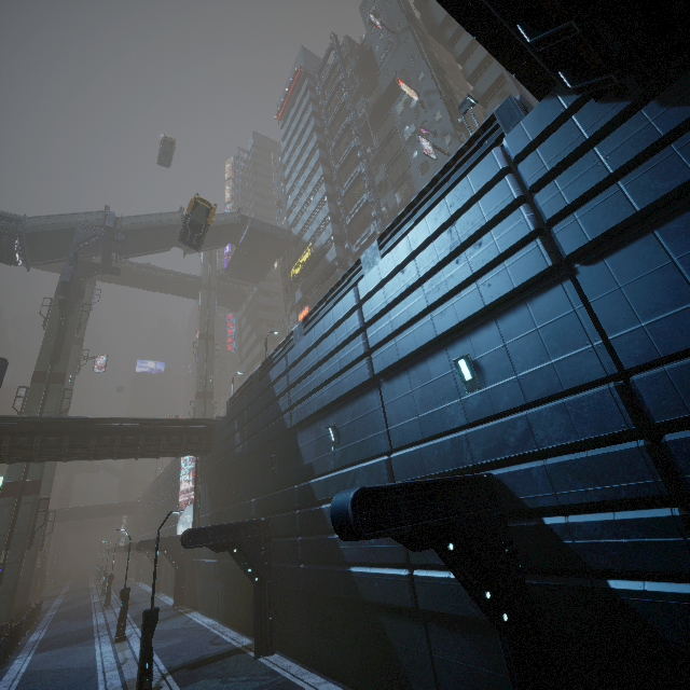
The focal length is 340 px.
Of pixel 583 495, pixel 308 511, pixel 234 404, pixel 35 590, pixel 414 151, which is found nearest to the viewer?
pixel 583 495

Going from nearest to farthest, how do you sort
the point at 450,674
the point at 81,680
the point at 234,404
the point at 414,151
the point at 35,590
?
the point at 450,674, the point at 81,680, the point at 234,404, the point at 414,151, the point at 35,590

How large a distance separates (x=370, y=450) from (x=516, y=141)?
898cm

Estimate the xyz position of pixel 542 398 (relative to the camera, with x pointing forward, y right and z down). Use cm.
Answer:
(676, 388, 105)

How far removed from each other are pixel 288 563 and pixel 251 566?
1.91 metres

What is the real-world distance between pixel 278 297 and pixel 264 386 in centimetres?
4492

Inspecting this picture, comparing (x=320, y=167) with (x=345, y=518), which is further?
(x=320, y=167)

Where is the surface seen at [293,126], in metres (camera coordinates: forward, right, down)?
(49.16, -7.30, -31.11)

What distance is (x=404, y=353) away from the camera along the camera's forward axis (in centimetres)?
981

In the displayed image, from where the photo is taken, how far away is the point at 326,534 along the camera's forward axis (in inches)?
483

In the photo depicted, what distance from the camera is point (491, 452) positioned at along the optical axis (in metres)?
7.23

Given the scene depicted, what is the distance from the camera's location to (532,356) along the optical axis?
275 inches

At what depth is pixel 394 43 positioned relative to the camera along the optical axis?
35.7 meters

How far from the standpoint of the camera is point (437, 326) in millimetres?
8938

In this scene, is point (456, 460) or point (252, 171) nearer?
point (456, 460)

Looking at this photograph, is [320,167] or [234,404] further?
[320,167]

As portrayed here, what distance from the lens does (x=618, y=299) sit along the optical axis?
19.4 feet

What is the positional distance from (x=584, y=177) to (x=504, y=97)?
2509 centimetres

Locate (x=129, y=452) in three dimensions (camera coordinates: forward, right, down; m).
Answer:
(23.08, -14.39, 7.18)

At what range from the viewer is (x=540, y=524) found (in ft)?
20.5

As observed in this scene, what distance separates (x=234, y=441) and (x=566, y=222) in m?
20.5

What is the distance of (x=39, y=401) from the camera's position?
28906 mm

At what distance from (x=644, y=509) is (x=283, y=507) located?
12846 millimetres
